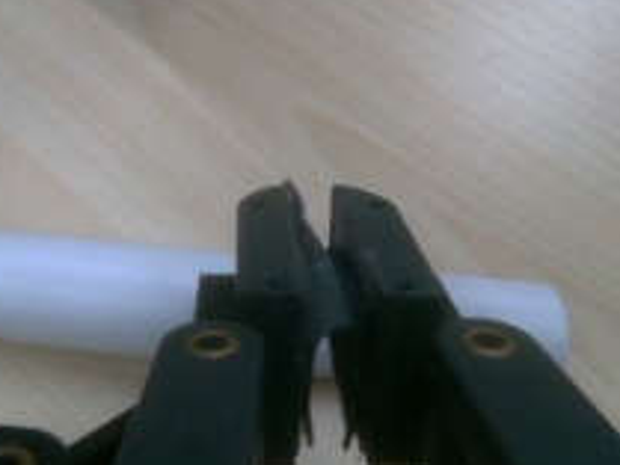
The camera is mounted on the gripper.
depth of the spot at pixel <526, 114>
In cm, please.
21.0 cm.

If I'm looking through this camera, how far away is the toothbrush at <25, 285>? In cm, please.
13.5 cm.

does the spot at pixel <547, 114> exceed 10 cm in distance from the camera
Yes.

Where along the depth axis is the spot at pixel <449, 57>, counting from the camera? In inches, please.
8.5 in.

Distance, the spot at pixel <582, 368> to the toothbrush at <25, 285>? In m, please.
0.135 m.

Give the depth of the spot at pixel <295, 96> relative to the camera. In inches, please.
7.8 in.

